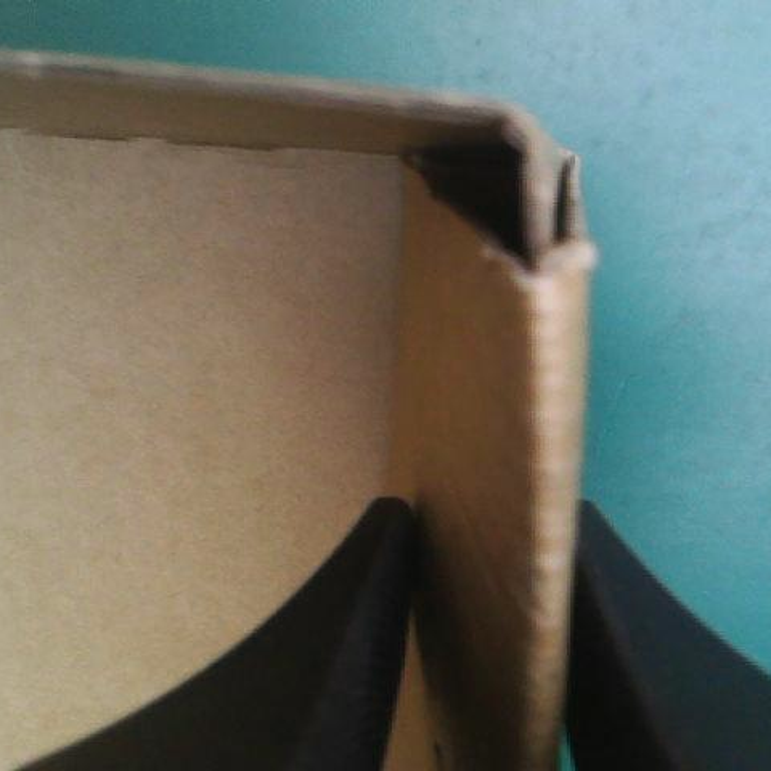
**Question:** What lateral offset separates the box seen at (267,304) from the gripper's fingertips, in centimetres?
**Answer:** 4.1 centimeters to the left

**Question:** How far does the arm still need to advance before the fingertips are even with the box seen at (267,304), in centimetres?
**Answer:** 4.4 centimeters

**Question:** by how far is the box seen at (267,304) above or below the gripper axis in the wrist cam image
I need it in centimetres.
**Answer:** 2.7 centimeters up

